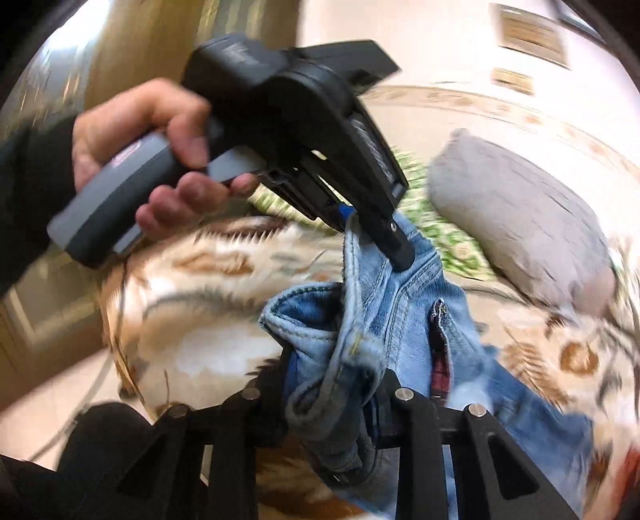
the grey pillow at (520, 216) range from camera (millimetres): 414
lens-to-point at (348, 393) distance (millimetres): 77
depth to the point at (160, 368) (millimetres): 211
